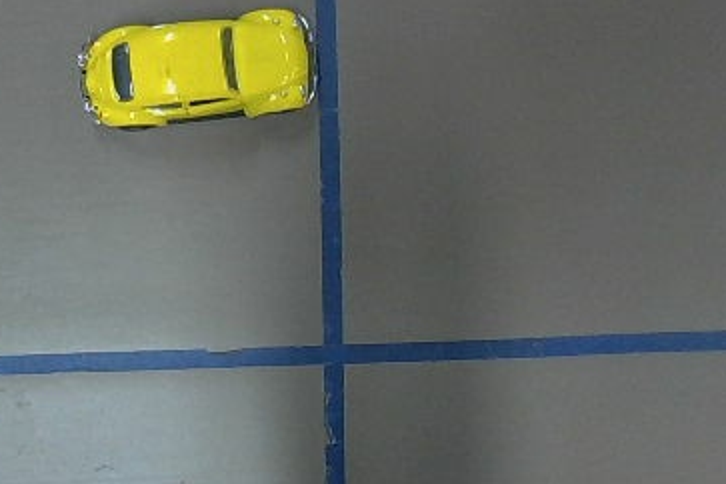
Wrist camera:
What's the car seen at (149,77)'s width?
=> Approx. 4.5 cm
